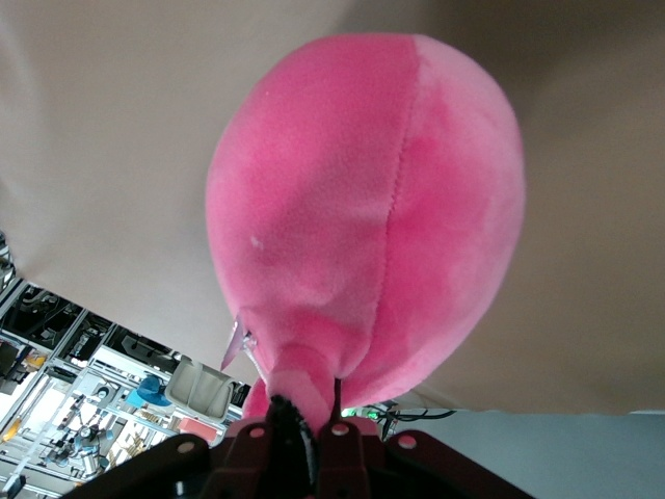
The physical width of the pink toy comes out to 137mm.
